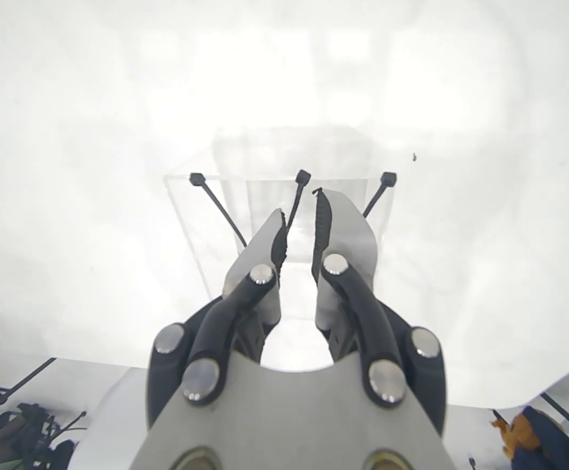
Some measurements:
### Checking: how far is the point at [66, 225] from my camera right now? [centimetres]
19.8 centimetres.

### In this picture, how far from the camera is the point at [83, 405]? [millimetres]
3023 millimetres.

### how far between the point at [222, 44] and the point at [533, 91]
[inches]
5.4 inches.

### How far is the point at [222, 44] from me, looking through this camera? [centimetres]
10.0 centimetres.

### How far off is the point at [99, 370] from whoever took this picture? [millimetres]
2351 millimetres.

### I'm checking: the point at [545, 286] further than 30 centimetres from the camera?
No.

